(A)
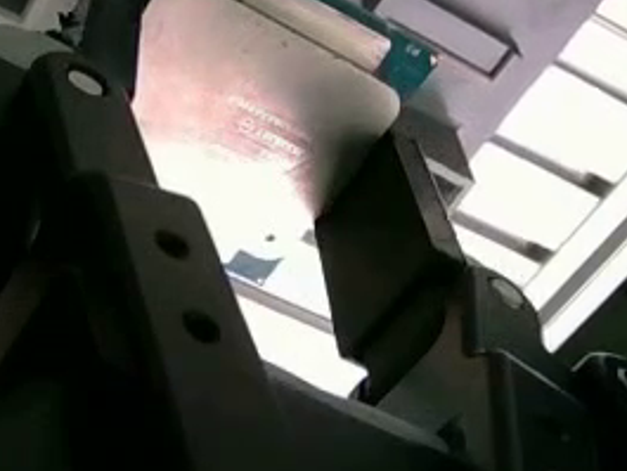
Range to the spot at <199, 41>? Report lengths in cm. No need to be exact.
Around 14 cm
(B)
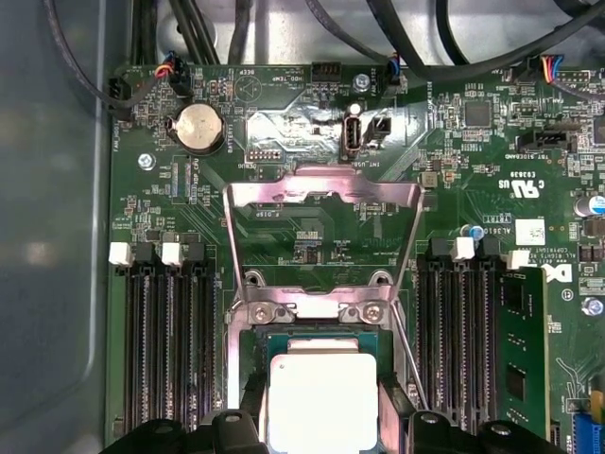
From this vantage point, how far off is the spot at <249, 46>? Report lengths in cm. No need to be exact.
Around 18 cm
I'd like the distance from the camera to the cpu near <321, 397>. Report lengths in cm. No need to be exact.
Around 14 cm
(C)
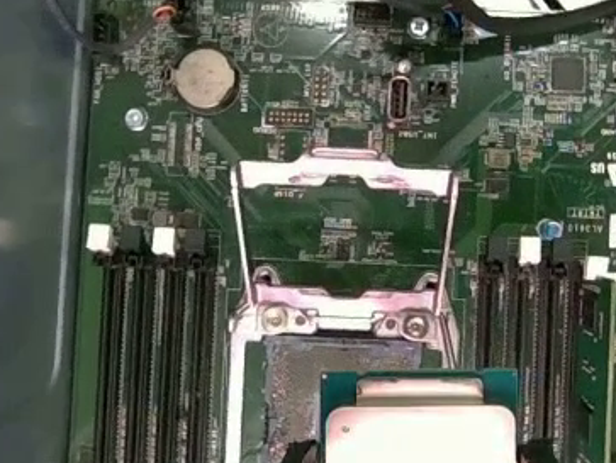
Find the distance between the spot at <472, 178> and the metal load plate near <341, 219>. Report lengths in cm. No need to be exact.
Around 5 cm
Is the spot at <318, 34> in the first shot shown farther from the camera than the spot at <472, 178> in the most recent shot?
Nope
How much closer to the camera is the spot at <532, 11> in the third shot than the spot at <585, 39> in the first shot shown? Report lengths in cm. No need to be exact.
14 cm
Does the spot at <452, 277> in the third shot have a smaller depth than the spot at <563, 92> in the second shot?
Nope
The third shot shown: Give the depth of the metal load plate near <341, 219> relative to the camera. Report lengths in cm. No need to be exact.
Around 23 cm
